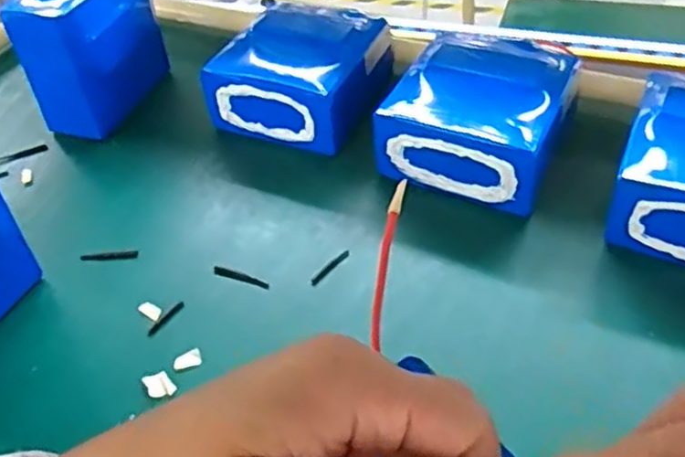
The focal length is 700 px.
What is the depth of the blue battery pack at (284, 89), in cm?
72.5
